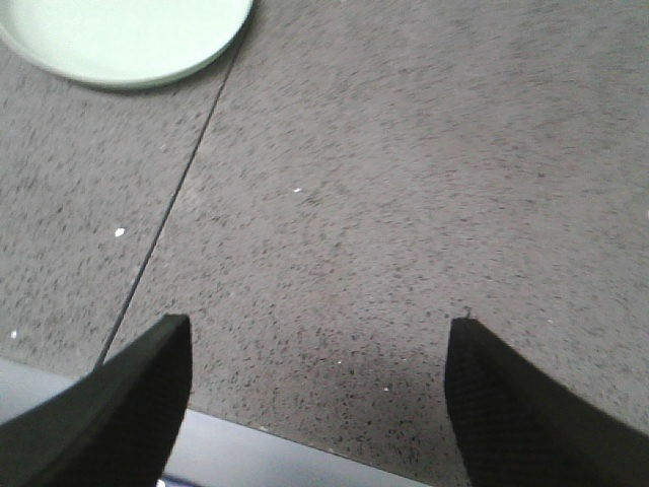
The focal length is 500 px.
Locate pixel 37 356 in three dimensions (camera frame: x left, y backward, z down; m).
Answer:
(0.150, -0.268, 0.069)

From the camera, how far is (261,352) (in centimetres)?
27.8

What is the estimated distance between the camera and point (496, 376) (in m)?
0.092

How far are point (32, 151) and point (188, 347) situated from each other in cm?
27.2

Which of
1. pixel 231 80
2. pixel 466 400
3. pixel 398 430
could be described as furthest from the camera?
pixel 231 80

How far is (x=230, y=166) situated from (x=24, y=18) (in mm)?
183

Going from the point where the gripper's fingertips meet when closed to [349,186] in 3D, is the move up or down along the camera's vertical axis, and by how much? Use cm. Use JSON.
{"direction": "up", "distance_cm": 5.7}

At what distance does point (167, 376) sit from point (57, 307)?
0.217 m

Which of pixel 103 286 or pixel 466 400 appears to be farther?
pixel 103 286

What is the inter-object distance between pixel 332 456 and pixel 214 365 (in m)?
0.077

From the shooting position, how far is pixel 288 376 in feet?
0.897

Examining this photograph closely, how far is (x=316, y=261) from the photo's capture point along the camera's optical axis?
0.306 m

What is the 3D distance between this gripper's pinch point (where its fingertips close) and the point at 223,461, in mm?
161

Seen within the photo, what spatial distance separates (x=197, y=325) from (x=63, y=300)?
0.075m

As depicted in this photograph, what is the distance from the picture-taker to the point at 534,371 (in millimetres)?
92

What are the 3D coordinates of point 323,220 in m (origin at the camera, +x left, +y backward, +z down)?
(-0.001, -0.319, -0.004)

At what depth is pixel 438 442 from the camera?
26.5cm

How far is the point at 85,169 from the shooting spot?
0.321 m

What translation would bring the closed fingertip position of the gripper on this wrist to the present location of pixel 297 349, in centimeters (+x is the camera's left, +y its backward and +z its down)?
(1.4, -16.0, 3.9)

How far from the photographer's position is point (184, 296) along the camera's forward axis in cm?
29.1

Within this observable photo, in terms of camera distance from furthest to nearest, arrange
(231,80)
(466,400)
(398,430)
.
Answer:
(231,80)
(398,430)
(466,400)

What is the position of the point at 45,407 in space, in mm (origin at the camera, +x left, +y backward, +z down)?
(42, -78, 28)

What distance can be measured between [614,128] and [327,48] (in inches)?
8.78

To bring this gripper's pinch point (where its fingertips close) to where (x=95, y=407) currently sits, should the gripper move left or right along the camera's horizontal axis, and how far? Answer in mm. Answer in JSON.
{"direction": "left", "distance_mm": 35}

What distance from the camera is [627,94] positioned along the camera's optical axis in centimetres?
38.9

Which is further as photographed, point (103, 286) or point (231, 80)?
point (231, 80)

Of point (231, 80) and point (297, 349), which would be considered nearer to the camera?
point (297, 349)
